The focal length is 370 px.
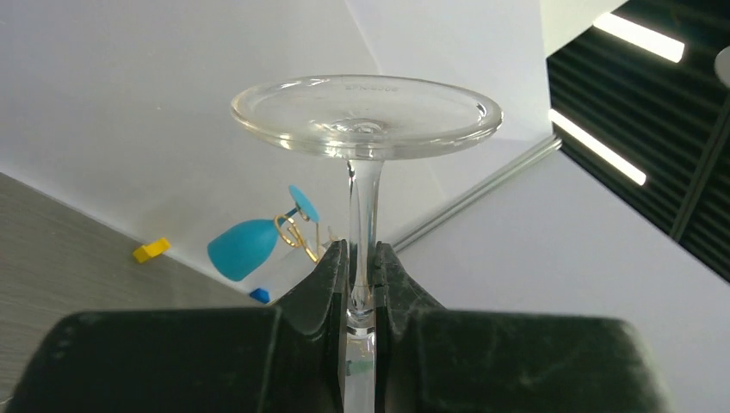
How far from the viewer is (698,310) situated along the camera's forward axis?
75.1 cm

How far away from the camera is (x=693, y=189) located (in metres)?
2.169

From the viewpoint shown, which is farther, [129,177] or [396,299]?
[129,177]

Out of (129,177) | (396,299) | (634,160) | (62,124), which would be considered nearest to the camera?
(396,299)

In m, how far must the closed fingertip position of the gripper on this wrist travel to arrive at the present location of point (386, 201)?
0.825

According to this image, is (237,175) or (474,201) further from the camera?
(474,201)

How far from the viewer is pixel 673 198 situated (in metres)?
2.356

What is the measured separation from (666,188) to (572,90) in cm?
87.1

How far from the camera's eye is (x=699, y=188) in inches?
83.10

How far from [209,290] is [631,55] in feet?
7.638

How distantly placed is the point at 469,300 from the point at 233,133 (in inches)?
27.28

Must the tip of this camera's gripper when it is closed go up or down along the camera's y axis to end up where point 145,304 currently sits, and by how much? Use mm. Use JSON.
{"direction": "down", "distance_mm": 152}

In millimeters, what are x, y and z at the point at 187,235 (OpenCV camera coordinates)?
(-385, 60, 801)

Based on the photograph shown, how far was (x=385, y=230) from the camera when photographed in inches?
41.56

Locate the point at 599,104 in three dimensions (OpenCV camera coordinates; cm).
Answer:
(153.2, -67.4, 240.5)

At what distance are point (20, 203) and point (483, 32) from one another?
846mm

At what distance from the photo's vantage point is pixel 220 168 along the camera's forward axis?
2.371 ft

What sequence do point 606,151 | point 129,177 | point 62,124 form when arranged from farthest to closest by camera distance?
point 606,151, point 129,177, point 62,124

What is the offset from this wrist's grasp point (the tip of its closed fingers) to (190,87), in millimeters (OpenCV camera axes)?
(-280, -214, 451)

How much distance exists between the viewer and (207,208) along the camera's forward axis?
0.774m

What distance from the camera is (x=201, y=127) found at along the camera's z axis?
2.139 feet

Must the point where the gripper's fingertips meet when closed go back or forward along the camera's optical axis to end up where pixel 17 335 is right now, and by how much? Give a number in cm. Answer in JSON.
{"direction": "forward", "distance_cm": 29.5}

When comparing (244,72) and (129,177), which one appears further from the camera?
(129,177)

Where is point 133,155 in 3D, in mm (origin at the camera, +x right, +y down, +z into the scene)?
(-399, -90, 637)

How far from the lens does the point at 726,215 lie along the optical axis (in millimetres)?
2079

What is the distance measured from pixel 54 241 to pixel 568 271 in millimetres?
1028

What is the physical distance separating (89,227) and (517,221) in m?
0.968
